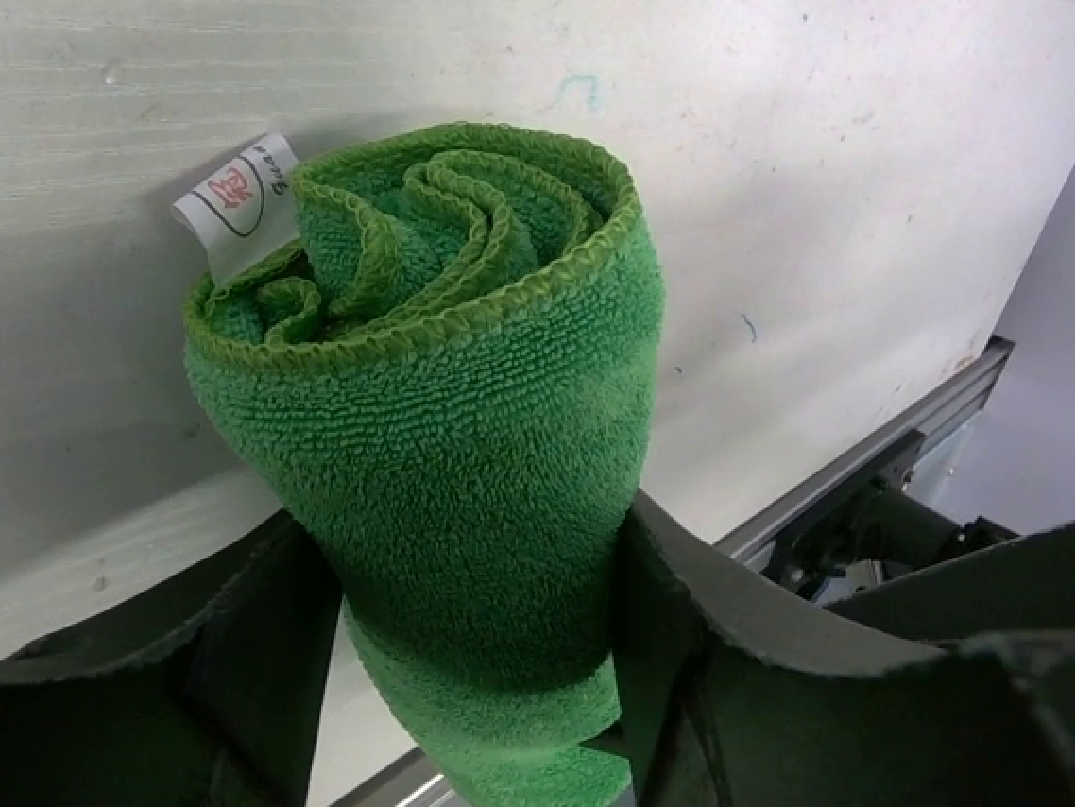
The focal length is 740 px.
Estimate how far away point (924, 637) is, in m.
0.148
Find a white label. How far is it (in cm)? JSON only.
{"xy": [237, 212], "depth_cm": 12.6}
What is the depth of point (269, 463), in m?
0.092
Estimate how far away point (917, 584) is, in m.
0.154
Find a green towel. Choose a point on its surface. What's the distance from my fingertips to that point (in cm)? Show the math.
Where the fingertips would meet: at (476, 481), depth ≈ 14.8 cm
Green towel: at (431, 373), depth ≈ 8.4 cm
Forward = object depth − fingertip depth = 8.4 − 14.8 = -6.4 cm
Right of the fingertips ≈ -0.1 cm
Down from the fingertips ≈ -2.3 cm
Straight-line distance = √(forward² + right² + down²) = √((-6.4)² + (-0.1)² + (-2.3)²) = 6.8 cm
